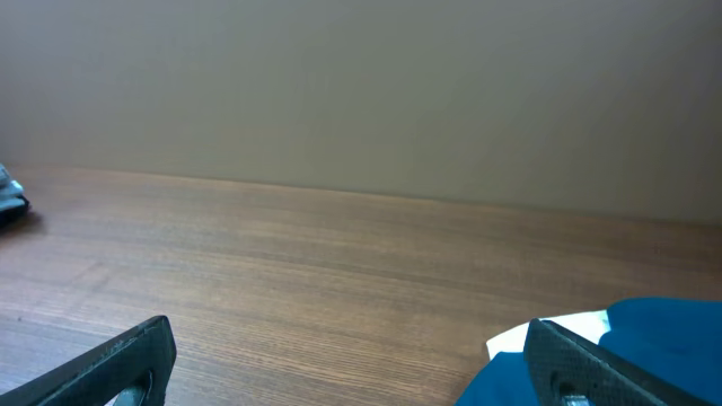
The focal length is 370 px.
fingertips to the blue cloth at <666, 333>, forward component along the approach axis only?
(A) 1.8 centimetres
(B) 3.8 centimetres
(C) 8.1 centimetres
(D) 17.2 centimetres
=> D
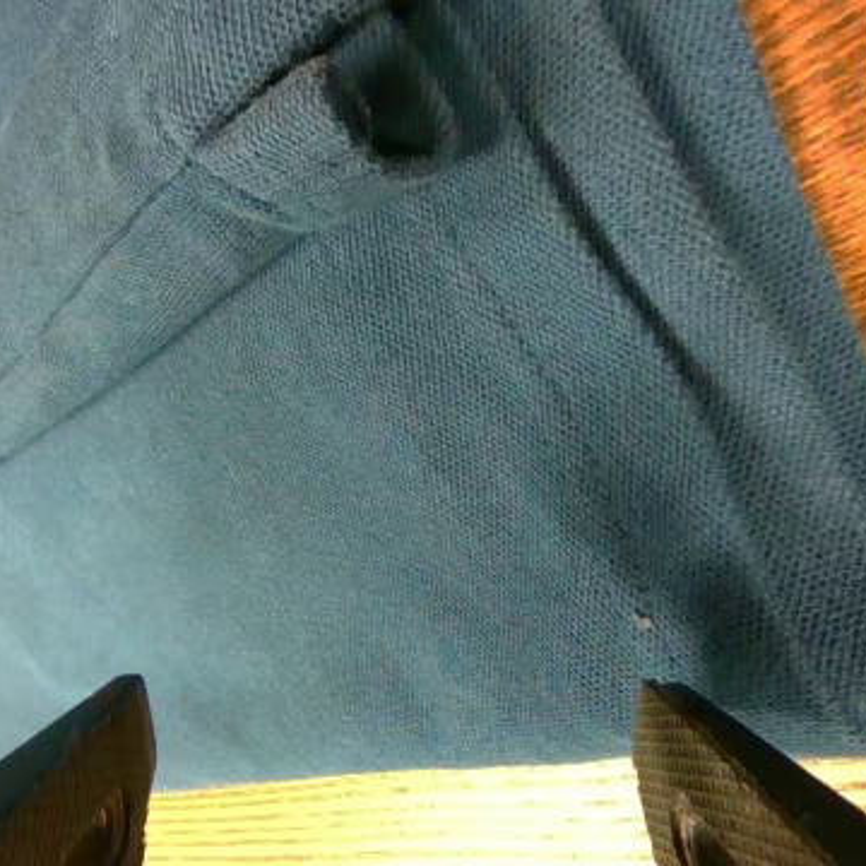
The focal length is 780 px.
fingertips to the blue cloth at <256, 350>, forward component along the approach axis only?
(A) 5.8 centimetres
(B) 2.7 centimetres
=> A
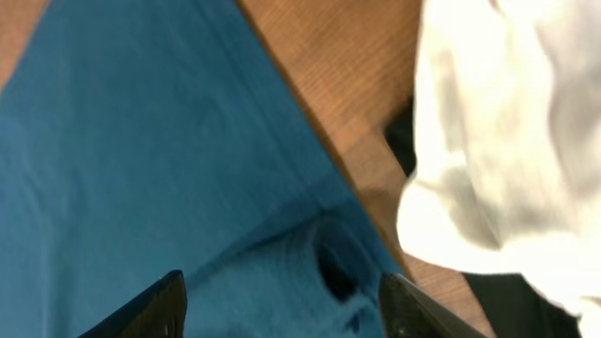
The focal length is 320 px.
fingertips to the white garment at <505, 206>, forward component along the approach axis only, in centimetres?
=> 1.3 centimetres
